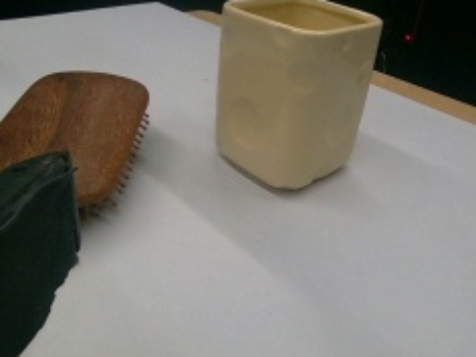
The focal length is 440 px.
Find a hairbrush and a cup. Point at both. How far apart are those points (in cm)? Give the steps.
Hairbrush: pixel (63, 128), depth ~ 25.2 cm
Cup: pixel (291, 85), depth ~ 24.9 cm
Gap across the image ~ 13.3 cm
Depth gap = 25.2 - 24.9 = 0.3 cm
Distance = sqrt(gap across the image**2 + depth gap**2) = sqrt(13.3**2 + 0.3**2) = 13.3 cm
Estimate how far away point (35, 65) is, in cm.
44.2
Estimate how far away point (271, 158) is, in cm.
27.6
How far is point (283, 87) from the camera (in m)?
0.25
